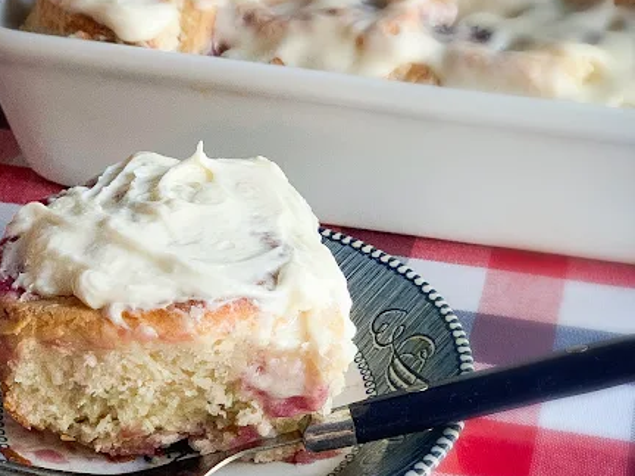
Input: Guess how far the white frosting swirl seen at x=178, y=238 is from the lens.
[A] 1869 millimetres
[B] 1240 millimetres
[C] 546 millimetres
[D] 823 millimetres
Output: C
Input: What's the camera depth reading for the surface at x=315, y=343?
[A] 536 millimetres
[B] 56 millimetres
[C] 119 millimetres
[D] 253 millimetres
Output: A
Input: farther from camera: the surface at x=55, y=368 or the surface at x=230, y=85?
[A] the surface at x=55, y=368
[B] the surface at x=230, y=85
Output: B
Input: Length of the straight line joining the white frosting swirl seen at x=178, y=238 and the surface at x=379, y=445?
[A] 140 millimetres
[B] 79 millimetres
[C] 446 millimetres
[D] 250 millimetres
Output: B
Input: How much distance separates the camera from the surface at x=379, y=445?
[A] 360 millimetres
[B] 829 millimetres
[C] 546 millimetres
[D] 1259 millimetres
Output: C
